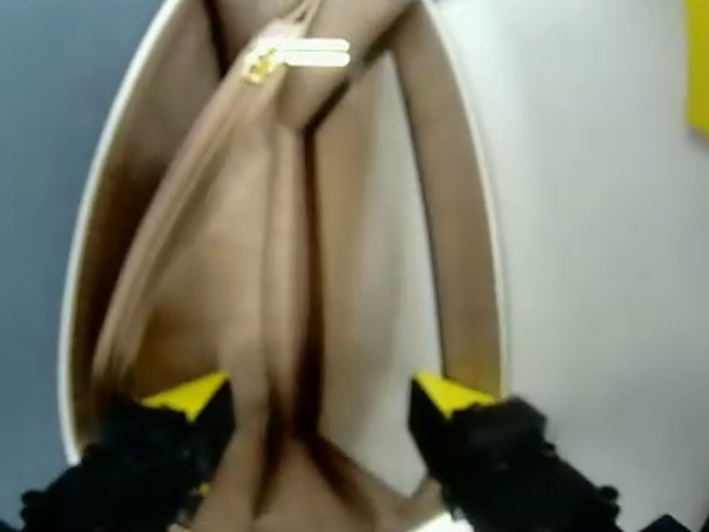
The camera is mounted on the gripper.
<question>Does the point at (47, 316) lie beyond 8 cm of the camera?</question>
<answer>Yes.</answer>
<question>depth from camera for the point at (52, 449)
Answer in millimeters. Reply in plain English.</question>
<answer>The range from the camera to the point at (52, 449) is 117 mm.</answer>
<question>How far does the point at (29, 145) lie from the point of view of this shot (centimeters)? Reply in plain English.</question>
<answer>The point at (29, 145) sits 11.5 cm from the camera.</answer>
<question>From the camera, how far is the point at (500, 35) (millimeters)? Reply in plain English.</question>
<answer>Measured from the camera, the point at (500, 35) is 86 mm away.</answer>
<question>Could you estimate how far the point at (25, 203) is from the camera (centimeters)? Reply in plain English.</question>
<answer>The z-distance from the camera to the point at (25, 203) is 11.6 cm.</answer>
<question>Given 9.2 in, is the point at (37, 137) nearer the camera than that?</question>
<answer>Yes.</answer>
